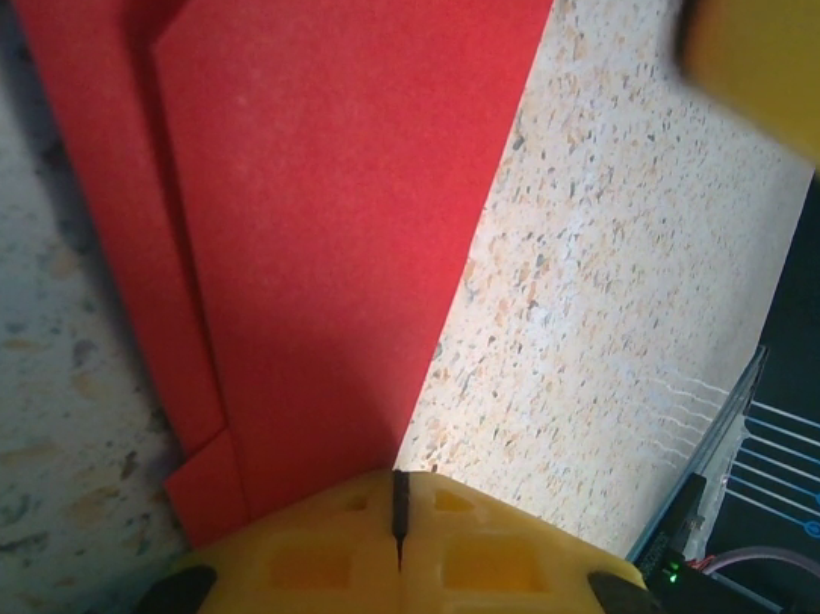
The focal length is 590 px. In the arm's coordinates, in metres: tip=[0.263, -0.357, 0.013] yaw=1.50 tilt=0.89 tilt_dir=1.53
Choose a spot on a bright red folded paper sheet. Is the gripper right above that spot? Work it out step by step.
Bright red folded paper sheet: at (332, 198)
Spot straight below the gripper: (385, 495)
Offset right in the picture ≈ -0.010 m
Offset up in the picture ≈ 0.051 m
Picture right, in the arm's axes = (cos(yaw), sin(yaw)) = (cos(1.50), sin(1.50)) = (0.071, 0.997)
Picture up, in the arm's axes = (-sin(yaw), cos(yaw)) = (-0.997, 0.071)
Move = offset right * picture right + offset up * picture up = -0.010 * (0.071, 0.997) + 0.051 * (-0.997, 0.071) = (-0.052, -0.006) m
New position = tip + move = (0.263, -0.357) + (-0.052, -0.006) = (0.211, -0.363) m
Length of the move = sqrt((-0.052)^2 + (-0.006)^2) = 0.052 m
Lined up (within 0.02 m)? 0.052 >= 0.02, so no
